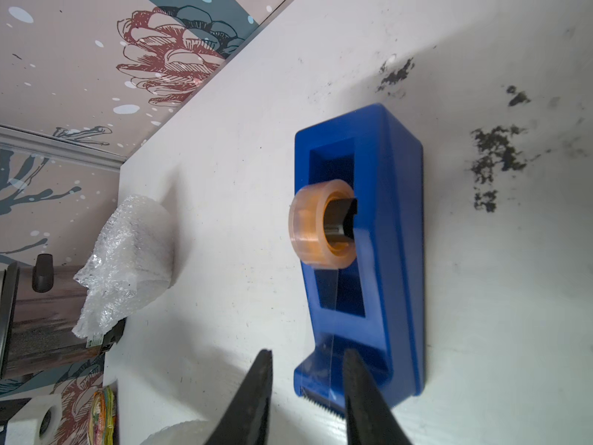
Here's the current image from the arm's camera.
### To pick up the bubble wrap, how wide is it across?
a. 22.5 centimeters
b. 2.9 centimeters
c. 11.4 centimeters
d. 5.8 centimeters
c

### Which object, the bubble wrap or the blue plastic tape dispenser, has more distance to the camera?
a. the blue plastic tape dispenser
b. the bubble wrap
b

